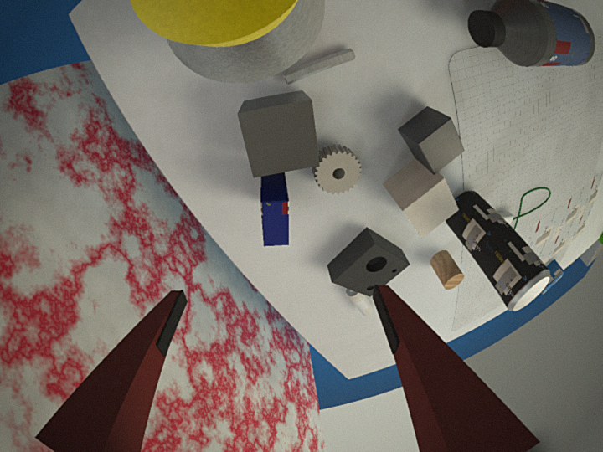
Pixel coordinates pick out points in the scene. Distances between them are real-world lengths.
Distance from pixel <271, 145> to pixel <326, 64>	7 cm
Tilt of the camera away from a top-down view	39°
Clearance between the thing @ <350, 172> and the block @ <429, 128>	4 cm
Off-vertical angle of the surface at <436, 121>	1°
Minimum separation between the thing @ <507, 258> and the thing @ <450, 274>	4 cm
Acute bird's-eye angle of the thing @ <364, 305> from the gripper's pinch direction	61°
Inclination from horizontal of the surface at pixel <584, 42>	3°
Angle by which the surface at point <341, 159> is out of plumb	90°
